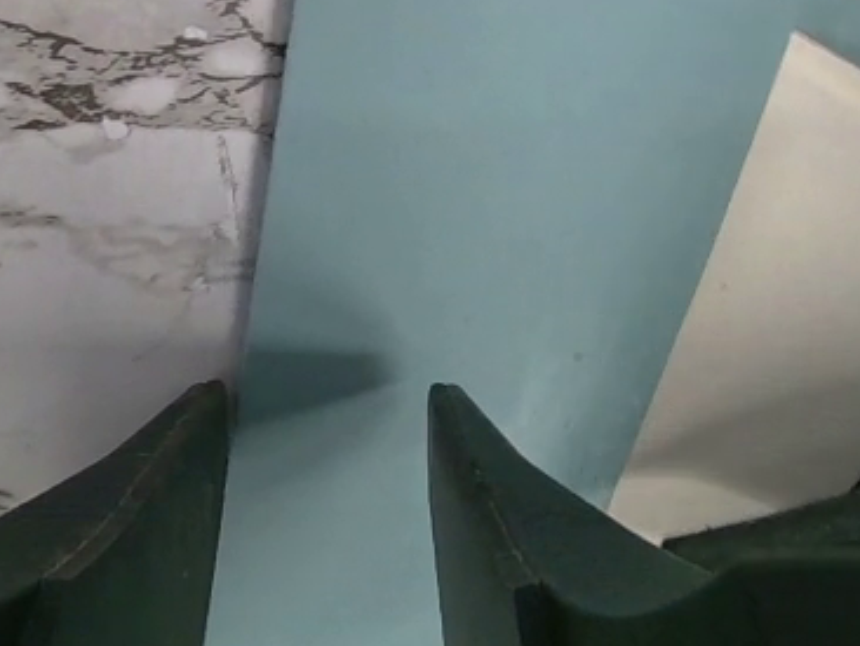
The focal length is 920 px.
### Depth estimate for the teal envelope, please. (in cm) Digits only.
15.5

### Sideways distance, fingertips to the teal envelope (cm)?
right 3.3

